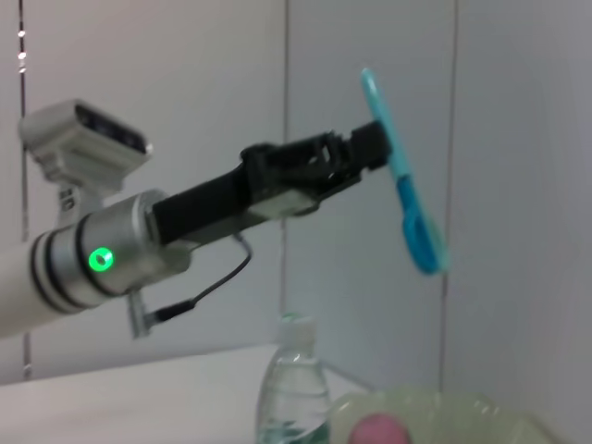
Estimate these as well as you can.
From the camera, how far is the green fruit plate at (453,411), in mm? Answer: Roughly 592 mm from the viewpoint.
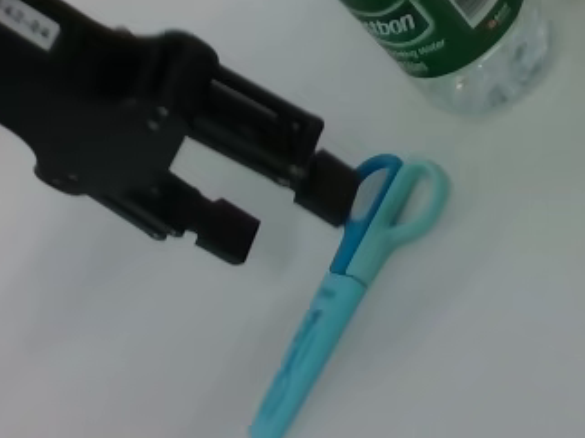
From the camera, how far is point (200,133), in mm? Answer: Roughly 380 mm from the viewpoint.
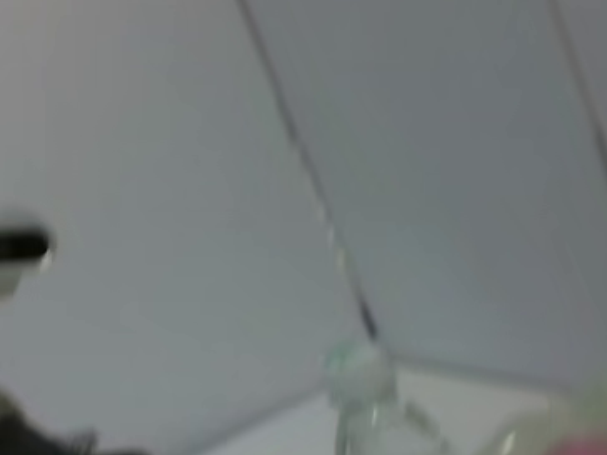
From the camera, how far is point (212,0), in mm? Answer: Roughly 949 mm from the viewpoint.
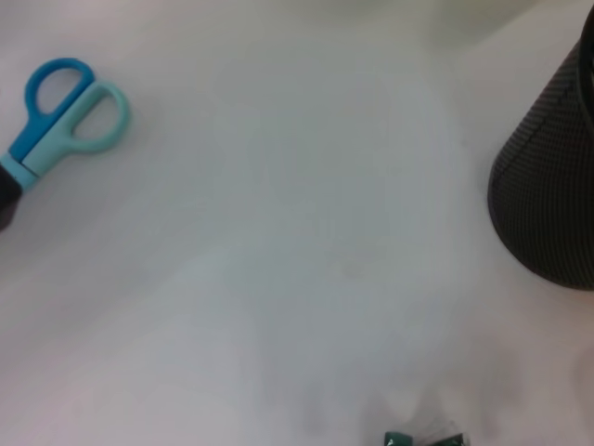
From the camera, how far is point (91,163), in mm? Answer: Roughly 259 mm from the viewpoint.
